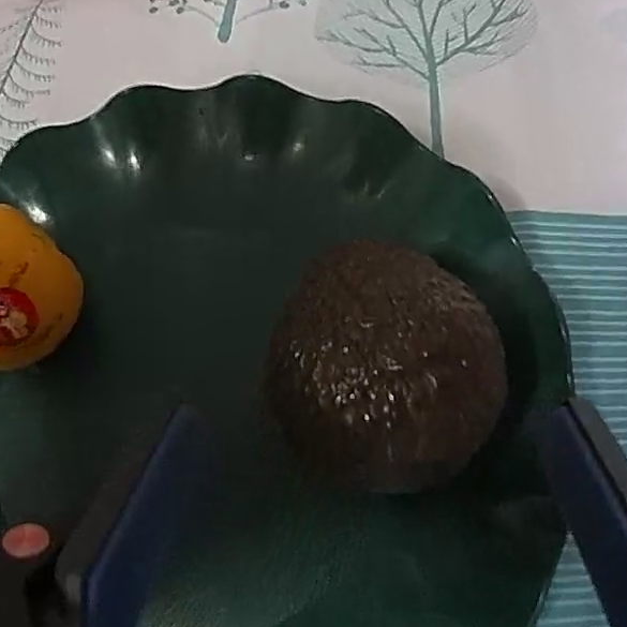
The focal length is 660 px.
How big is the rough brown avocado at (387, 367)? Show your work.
Actual span ≈ 6.1 cm
Edge pixels: (314, 469), (455, 276)
Span in the image = √((455 - 314)² + (469 - 276)²) = 239 px
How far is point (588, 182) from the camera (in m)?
0.239
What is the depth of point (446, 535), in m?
0.166
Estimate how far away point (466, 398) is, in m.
0.145
